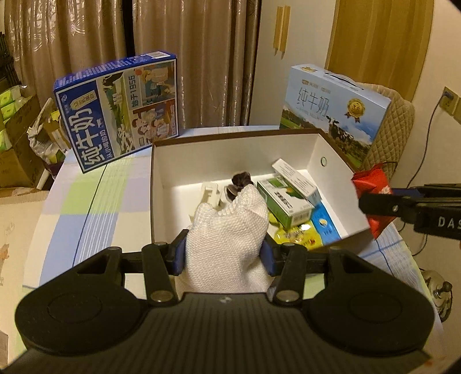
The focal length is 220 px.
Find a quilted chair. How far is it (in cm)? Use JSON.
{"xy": [395, 129], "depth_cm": 63.9}
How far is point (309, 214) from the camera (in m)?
0.352
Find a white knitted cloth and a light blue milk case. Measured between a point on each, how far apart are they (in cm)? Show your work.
White knitted cloth: pixel (228, 230), depth ~ 12.3 cm
Light blue milk case: pixel (334, 115), depth ~ 47.3 cm
Gap in the image plane ~ 33.6 cm
Depth gap = 47.3 - 12.3 = 35.0 cm
Straight-line distance = sqrt(gap in the image plane**2 + depth gap**2) = sqrt(33.6**2 + 35.0**2) = 48.5 cm
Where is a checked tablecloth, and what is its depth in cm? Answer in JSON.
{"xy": [95, 201], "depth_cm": 39.2}
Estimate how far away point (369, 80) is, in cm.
55.5
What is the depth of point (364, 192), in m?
0.164
